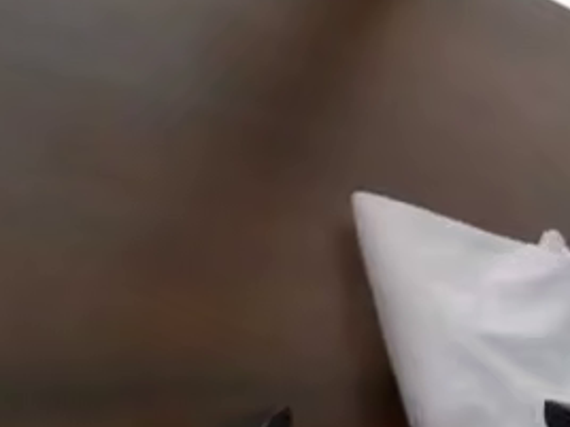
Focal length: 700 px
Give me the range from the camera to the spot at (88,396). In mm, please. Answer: 289 mm
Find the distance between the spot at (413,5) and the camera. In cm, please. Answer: 55.8 cm
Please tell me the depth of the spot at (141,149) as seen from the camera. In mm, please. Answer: 368 mm
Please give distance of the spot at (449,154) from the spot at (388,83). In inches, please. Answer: 2.6 in
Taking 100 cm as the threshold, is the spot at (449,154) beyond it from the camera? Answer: no
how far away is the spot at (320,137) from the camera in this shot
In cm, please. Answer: 43.0 cm
